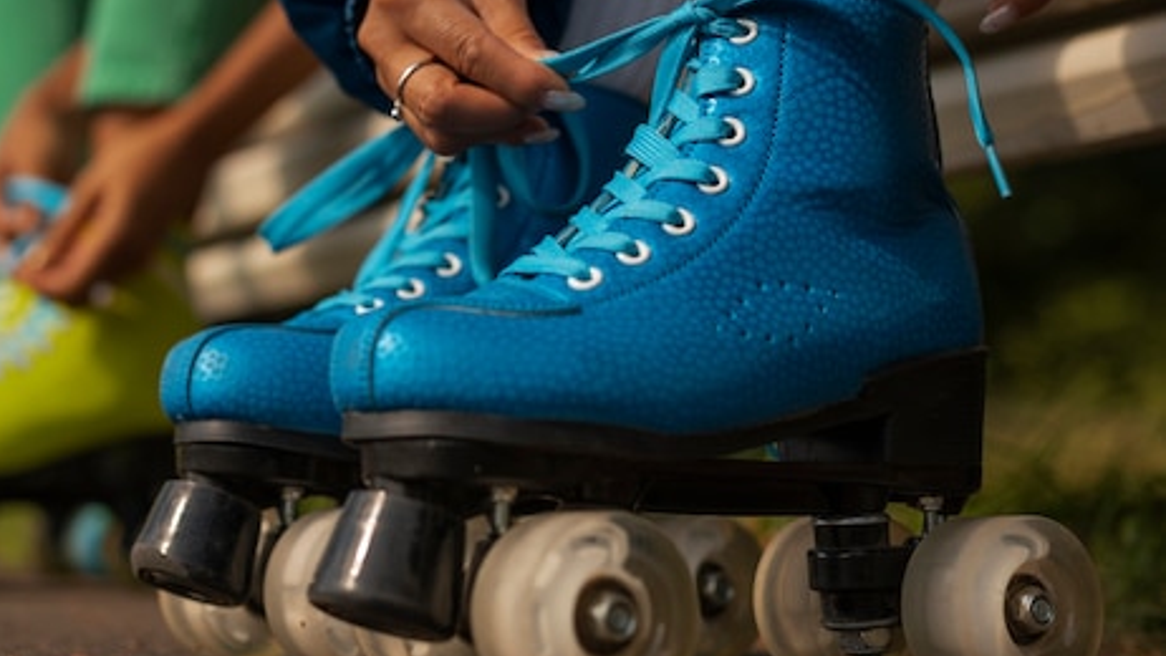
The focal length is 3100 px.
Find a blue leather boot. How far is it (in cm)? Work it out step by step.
Position in the image: (283, 364)
Endpoints: (137, 571), (591, 87)
Size in the image = sqrt((591 - 137)**2 + (571 - 87)**2) = 664 px
Actual size ~ 24.2 cm
Distance from the camera = focal length * actual size / size in the image = 3100 * 24.2 / 664 = 113.0 cm
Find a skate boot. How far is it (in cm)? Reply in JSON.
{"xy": [705, 379], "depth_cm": 100.9}
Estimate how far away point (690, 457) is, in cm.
101.7
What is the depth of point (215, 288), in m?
2.111
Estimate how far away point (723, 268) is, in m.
1.030
